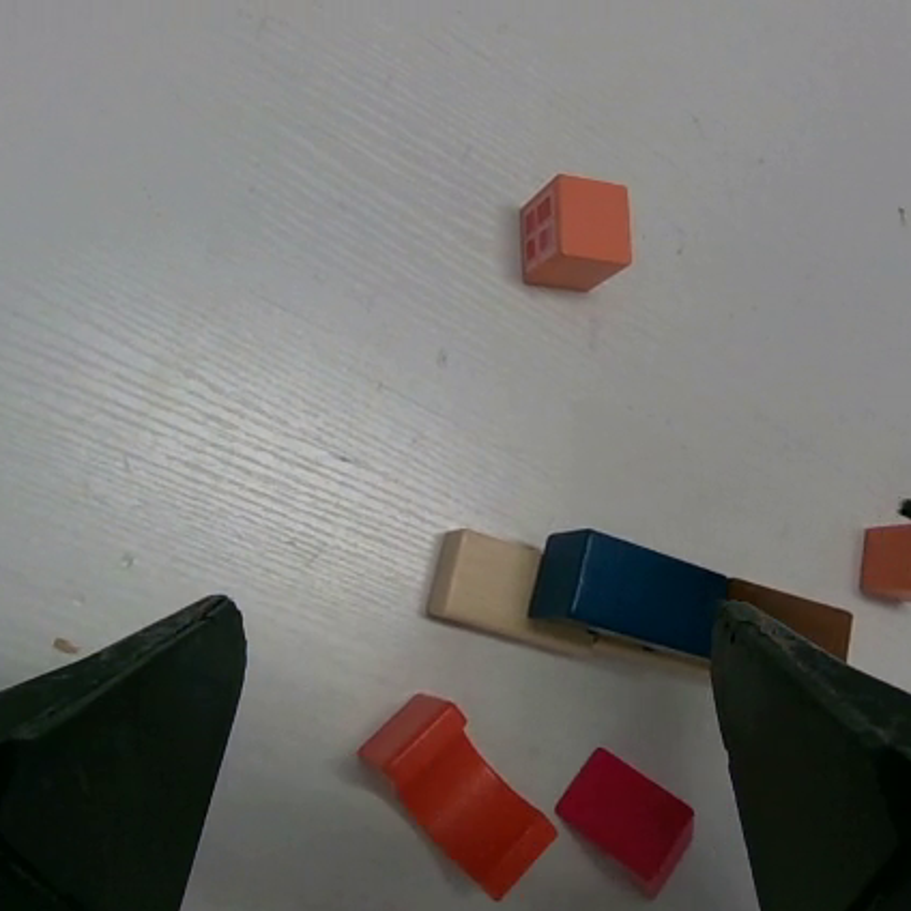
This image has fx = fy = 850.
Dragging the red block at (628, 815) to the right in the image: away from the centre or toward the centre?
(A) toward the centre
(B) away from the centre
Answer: (B) away from the centre
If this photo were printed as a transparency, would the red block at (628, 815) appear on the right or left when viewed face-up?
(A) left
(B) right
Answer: (B) right
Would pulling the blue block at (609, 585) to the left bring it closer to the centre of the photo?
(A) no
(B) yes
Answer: (B) yes
